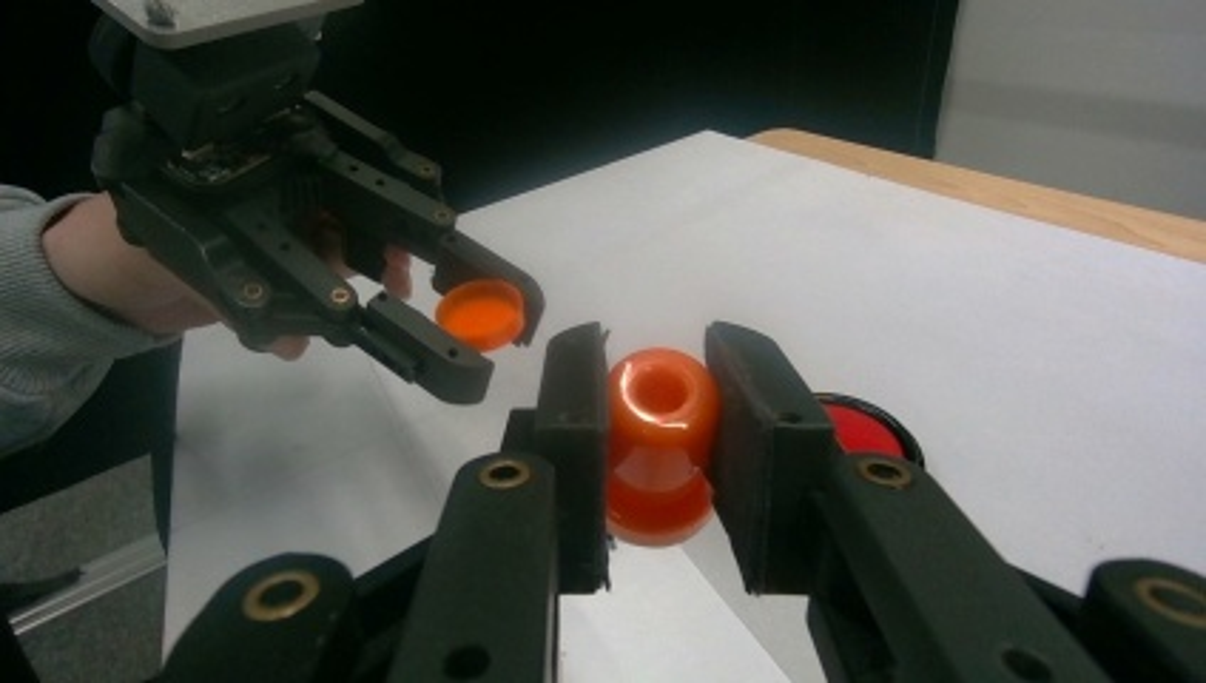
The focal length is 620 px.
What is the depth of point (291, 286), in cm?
17.4
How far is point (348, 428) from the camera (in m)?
0.315
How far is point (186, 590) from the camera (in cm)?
24.5
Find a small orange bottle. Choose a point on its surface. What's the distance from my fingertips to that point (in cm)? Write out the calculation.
Where the fingertips would meet: pixel (650, 376), depth: about 11.2 cm
Small orange bottle: pixel (664, 394), depth: about 8.7 cm
Ahead = object depth - fingertip depth = 8.7 - 11.2 = -2.5 cm
Right of the fingertips: about 0.0 cm
Down from the fingertips: about 0.1 cm
Total distance = sqrt(ahead^2 + right^2 + down^2) = sqrt((-2.5)^2 + 0.0^2 + 0.1^2) = 2.5 cm
